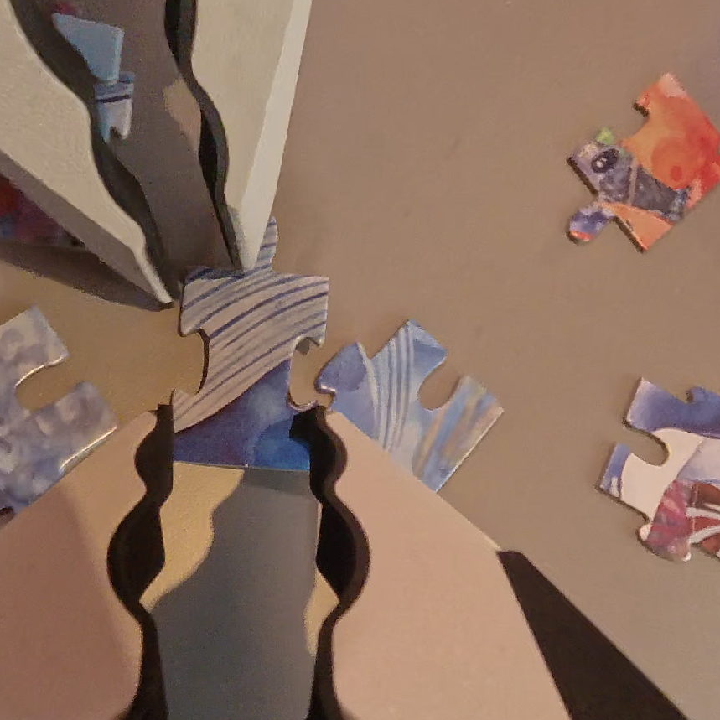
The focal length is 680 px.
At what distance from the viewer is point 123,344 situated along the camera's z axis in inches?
5.99

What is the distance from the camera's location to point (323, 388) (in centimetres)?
16.6

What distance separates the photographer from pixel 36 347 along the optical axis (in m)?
0.14

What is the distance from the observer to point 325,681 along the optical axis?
0.07 m

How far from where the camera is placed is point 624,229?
8.45 inches
